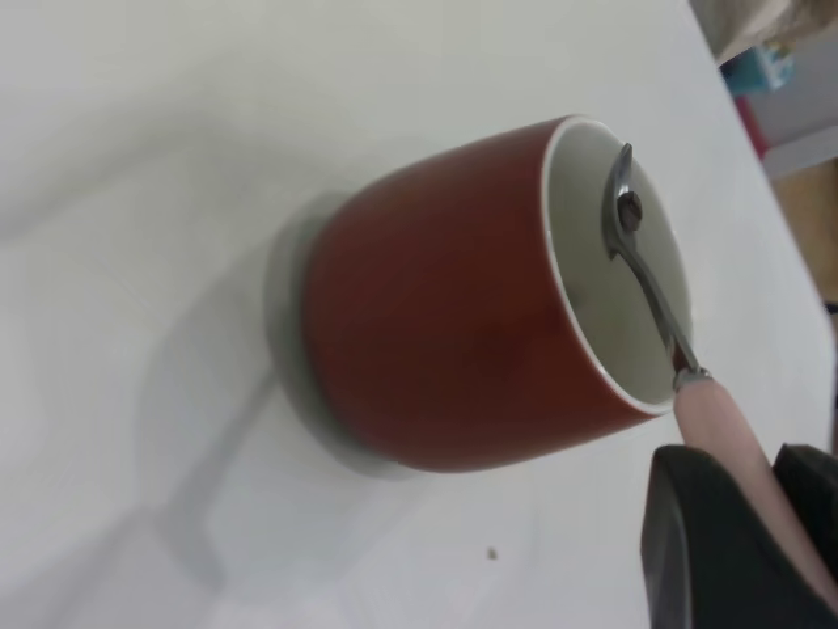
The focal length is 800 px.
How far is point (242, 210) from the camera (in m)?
0.228
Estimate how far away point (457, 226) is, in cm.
19.2
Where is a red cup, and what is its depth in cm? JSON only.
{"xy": [478, 334], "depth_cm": 19.0}
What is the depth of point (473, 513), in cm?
27.6
